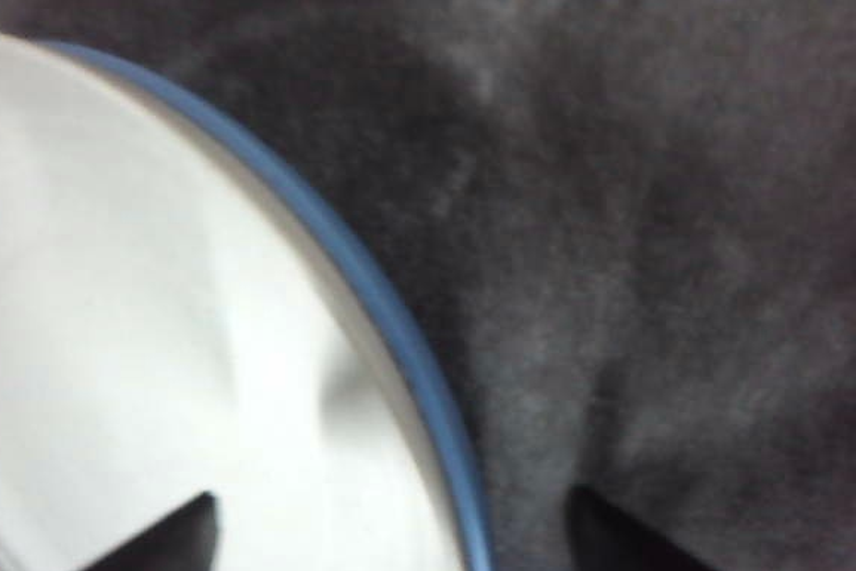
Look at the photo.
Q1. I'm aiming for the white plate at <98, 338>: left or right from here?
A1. left

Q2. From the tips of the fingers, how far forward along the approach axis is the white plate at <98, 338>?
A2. 5.4 centimeters

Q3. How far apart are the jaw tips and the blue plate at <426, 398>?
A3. 3.3 centimeters

